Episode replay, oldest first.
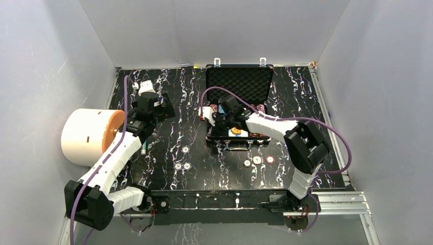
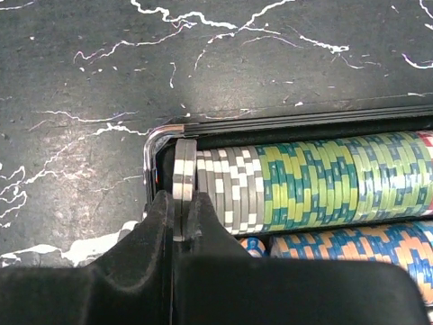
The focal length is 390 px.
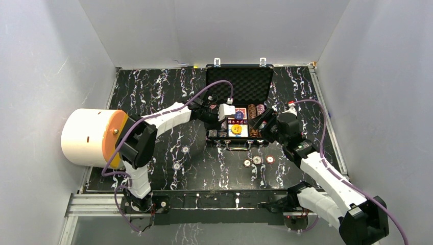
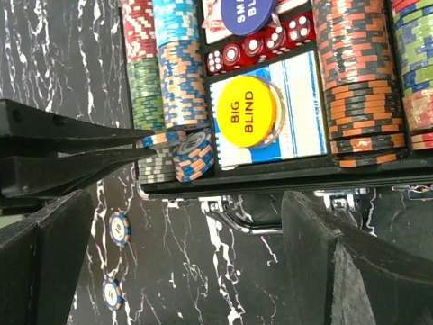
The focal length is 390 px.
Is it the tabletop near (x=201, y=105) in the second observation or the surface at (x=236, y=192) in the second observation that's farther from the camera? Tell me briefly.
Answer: It would be the tabletop near (x=201, y=105) in the second observation.
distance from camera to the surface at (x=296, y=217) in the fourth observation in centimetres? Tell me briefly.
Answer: It's about 12.6 centimeters away.
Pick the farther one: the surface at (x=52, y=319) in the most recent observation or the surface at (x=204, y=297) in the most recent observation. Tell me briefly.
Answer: I think the surface at (x=204, y=297) in the most recent observation.
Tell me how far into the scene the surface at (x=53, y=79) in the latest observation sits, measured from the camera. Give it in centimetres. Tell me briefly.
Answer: It's about 55.9 centimeters away.
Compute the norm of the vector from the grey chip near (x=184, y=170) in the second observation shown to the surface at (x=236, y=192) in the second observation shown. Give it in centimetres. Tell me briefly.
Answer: Roughly 2.9 centimeters.
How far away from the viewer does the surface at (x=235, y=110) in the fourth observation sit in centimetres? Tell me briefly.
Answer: I'd say 27.4 centimeters.
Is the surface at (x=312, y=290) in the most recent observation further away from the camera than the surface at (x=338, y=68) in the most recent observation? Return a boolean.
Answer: false
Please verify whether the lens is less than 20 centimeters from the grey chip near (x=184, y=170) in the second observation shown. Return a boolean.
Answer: true
